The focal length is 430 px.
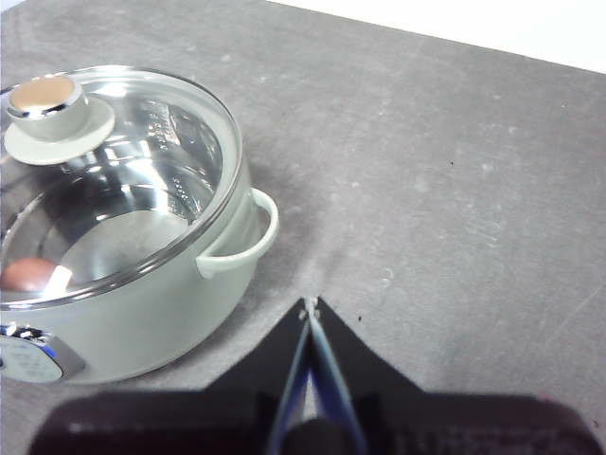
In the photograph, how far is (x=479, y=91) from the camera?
59.5 centimetres

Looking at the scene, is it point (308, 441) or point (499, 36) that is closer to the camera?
point (308, 441)

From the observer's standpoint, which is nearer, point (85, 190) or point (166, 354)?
point (166, 354)

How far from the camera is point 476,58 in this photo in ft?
2.13

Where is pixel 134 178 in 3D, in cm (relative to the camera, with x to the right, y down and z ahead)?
(-17.5, -4.7, 42.6)

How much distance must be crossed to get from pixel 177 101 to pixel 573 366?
1.313 ft

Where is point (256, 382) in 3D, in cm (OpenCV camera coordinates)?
(-1.0, 2.9, 8.1)

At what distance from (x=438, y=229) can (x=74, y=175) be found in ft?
1.19

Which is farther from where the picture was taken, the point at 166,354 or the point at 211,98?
the point at 211,98

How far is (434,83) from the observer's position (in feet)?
1.99

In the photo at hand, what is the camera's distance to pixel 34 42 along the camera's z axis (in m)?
0.68

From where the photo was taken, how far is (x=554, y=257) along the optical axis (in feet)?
1.38

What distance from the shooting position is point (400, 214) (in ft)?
1.50

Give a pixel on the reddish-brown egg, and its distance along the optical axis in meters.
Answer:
(27, 272), 0.317 meters

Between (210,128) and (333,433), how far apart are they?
0.30m

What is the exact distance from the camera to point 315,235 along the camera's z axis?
439mm

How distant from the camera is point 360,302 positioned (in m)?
0.39

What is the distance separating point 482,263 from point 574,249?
0.316 feet
